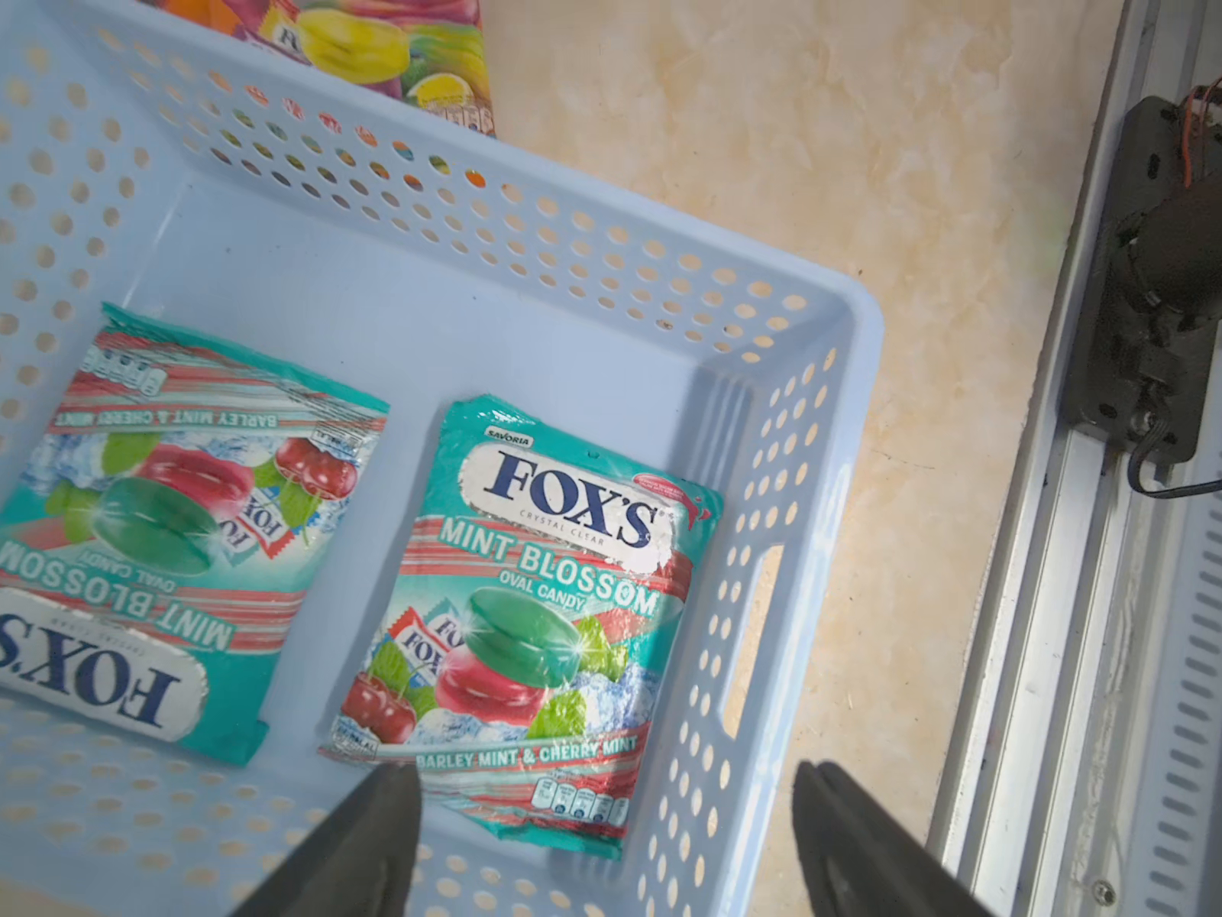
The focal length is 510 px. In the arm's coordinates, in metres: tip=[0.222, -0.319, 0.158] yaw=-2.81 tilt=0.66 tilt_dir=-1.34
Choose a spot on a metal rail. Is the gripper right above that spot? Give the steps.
Metal rail: at (1078, 555)
Spot straight below the gripper: (569, 672)
Gap right in the image ≈ 0.265 m
Gap up in the image ≈ 0.046 m
Image right, in the arm's axes = (cos(yaw), sin(yaw)) = (cos(-2.81), sin(-2.81)) = (-0.946, -0.326)
Image up, in the arm's axes = (-sin(yaw), cos(yaw)) = (0.326, -0.946)
Move = gap right × image right + gap up × image up = 0.265 × (-0.946, -0.326) + 0.046 × (0.326, -0.946) = (-0.236, -0.130) m
Goal = tip + move = (0.222, -0.319) + (-0.236, -0.130) = (-0.014, -0.449) m
Distance to move = √((-0.236)² + (-0.130)²) = 0.269 m
Lined up (within 0.02 m)? 0.269 ≥ 0.02, so no
